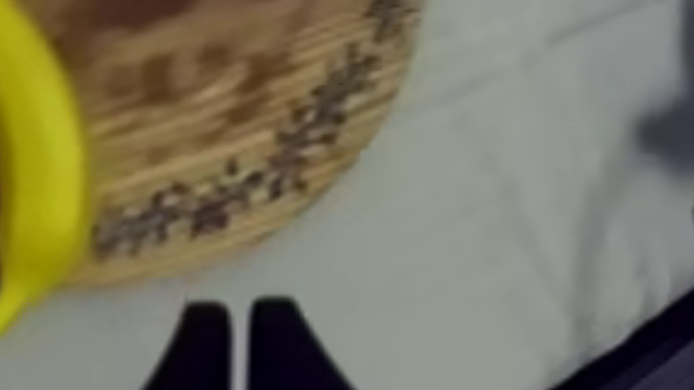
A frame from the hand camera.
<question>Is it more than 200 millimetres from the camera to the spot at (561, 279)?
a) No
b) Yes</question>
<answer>b</answer>
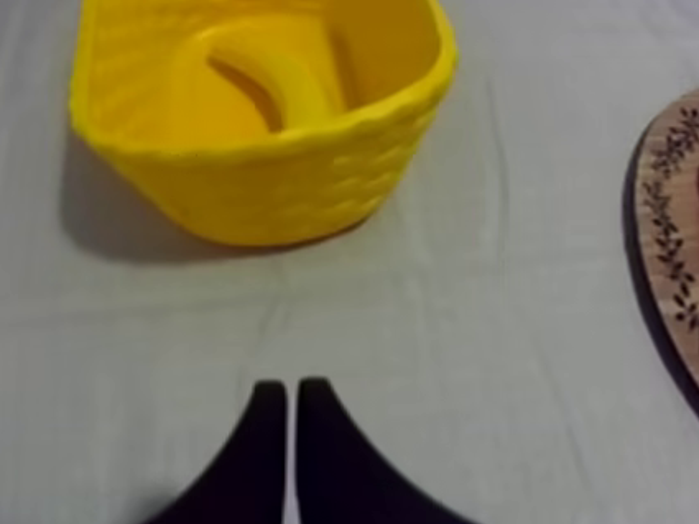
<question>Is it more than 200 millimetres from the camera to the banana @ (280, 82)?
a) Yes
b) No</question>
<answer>a</answer>
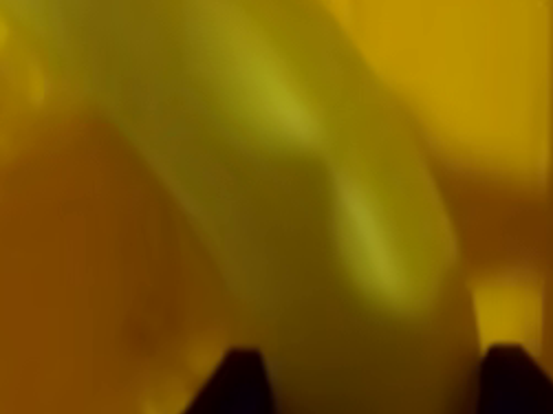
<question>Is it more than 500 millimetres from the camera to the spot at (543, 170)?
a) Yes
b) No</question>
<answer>b</answer>
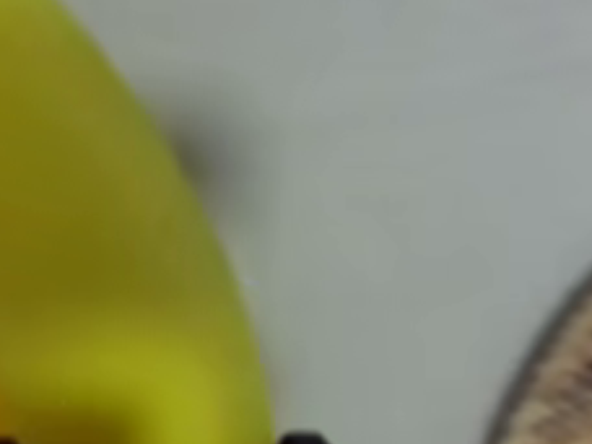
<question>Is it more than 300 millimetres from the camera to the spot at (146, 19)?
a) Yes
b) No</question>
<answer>a</answer>
